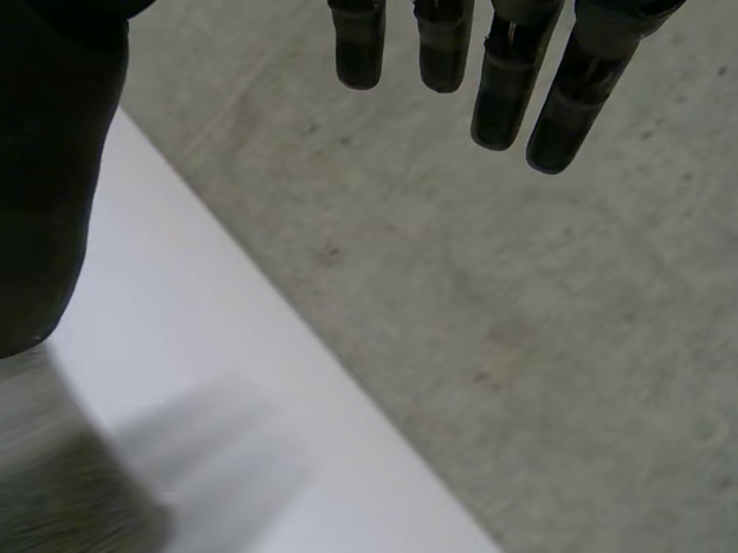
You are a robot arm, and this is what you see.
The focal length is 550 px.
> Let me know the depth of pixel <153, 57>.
0.64 metres
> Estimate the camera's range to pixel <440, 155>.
0.56 metres
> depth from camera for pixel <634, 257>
0.52 metres
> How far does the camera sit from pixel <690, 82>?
0.50 metres
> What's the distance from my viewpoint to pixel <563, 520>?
0.55 metres
